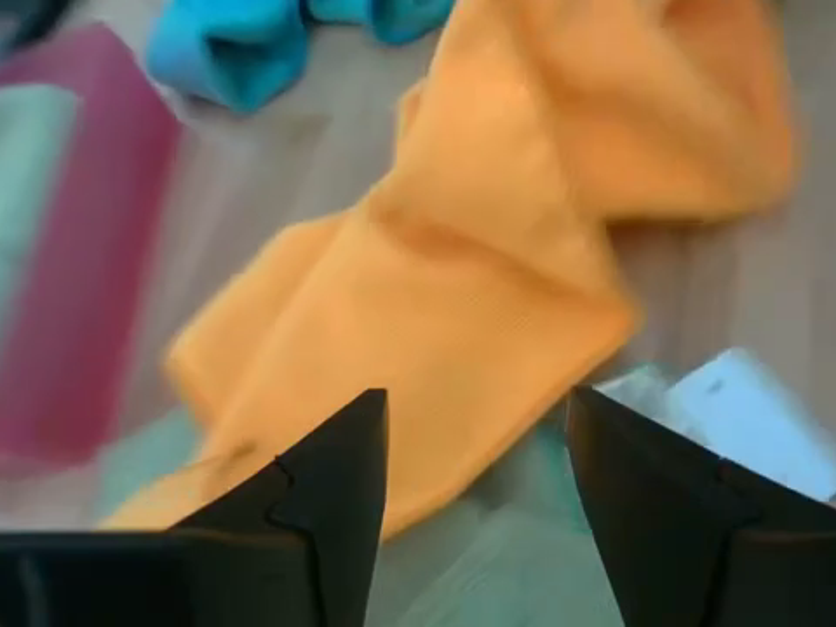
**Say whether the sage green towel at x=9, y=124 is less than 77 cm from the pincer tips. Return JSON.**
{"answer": true}

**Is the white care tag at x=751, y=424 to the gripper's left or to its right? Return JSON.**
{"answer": "right"}

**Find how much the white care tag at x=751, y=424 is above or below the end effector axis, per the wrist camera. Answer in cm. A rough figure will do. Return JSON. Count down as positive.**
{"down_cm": 4}

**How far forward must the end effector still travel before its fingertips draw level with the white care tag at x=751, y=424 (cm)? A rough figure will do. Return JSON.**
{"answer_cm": 6}

